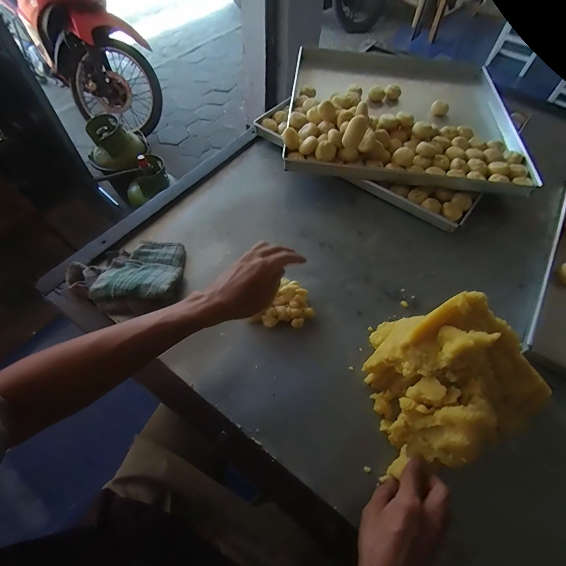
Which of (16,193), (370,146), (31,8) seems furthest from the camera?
(31,8)

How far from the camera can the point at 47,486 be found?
80.6 centimetres

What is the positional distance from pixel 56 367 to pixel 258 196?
0.47m

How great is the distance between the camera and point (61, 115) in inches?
81.28

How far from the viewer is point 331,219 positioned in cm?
63.9

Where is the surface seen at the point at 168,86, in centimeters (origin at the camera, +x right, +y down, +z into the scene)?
(-81.6, -139.5, 227.7)

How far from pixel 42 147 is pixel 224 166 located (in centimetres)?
121.3

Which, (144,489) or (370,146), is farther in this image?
(370,146)

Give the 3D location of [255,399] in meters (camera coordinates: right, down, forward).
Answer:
(-0.040, 0.167, 0.447)

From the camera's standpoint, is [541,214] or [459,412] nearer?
[459,412]

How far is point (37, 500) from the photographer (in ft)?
2.57

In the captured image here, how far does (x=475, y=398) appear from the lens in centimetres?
39.3

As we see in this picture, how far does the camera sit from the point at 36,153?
1399 mm

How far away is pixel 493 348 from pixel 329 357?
214mm

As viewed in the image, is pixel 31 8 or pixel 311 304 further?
pixel 31 8

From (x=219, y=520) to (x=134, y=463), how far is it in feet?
0.54

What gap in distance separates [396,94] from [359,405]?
76.0 cm

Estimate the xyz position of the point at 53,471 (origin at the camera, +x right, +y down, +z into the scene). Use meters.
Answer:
(-0.617, 0.505, 0.821)

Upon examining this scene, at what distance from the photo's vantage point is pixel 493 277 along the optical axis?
57.1 cm

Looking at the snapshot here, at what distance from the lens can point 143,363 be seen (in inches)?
14.48

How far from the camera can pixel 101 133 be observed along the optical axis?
4.962 ft

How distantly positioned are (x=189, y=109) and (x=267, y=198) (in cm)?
188.2

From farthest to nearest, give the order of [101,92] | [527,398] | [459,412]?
[101,92] → [527,398] → [459,412]
